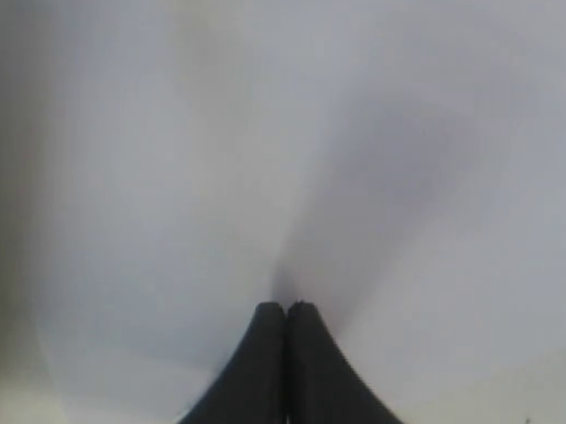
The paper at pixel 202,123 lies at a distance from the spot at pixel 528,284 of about 8.7 cm.
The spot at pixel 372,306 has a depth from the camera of 12.8 cm.
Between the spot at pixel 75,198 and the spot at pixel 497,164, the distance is 9.6 cm.
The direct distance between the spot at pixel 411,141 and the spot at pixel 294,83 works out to 3.0 cm.
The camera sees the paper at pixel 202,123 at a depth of 11.9 cm.
